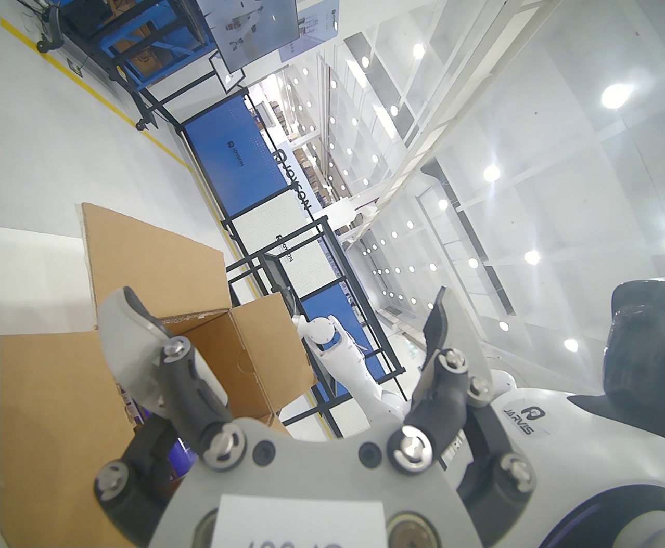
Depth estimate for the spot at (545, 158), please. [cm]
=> It's about 426 centimeters away.
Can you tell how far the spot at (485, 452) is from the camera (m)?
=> It's 0.07 meters away.
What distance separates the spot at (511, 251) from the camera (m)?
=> The spot at (511, 251) sits about 5.34 meters away.
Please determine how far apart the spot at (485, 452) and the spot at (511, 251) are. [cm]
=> About 647 centimeters apart.
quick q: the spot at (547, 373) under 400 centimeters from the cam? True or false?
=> False
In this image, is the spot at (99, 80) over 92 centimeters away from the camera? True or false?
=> True
